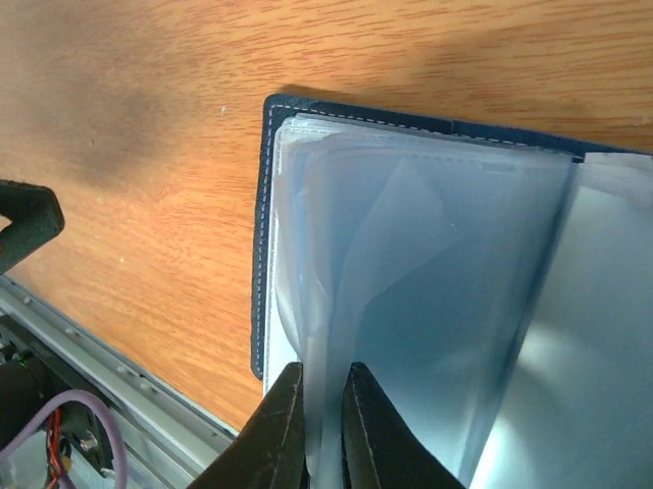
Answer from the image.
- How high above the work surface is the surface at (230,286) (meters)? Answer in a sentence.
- It's 0.000m up.
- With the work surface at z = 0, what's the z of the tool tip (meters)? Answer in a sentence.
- The tips are 0.030m up.
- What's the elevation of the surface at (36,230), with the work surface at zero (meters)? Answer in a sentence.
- It's 0.051m up.
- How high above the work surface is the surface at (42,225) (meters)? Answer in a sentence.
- Its height is 0.049m.
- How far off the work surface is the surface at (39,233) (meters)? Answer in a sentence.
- It's 0.050m up.
